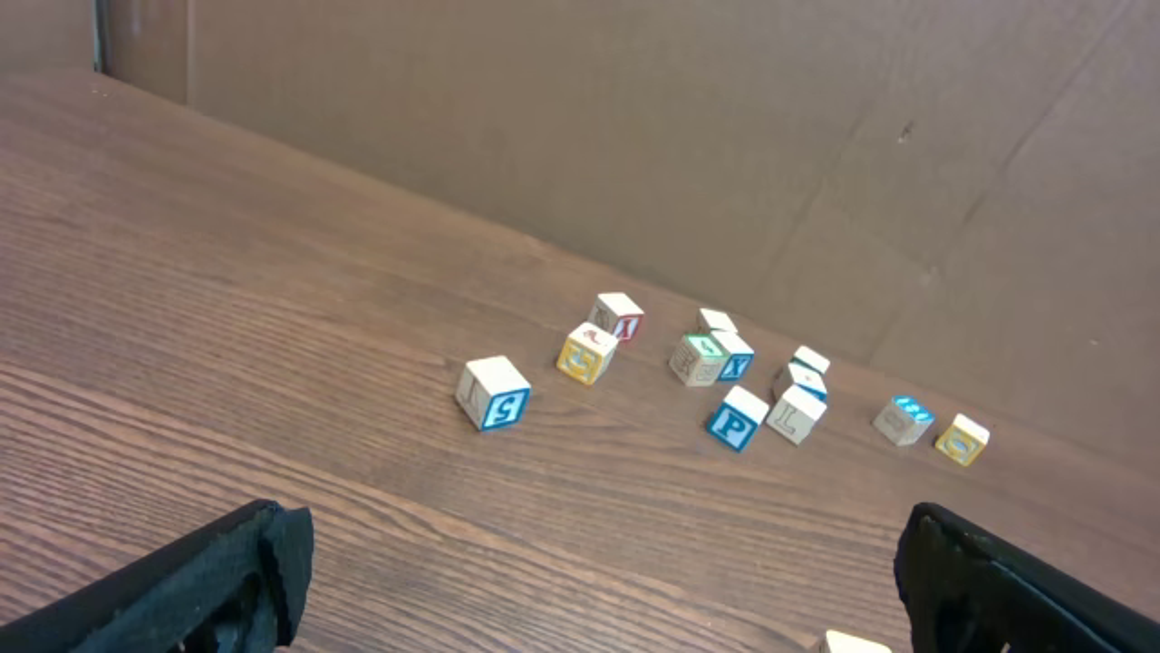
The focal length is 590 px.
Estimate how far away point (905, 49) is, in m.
0.51
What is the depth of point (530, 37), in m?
0.55
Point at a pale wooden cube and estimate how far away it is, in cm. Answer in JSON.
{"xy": [493, 390], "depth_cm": 34.2}
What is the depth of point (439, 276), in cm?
48.5
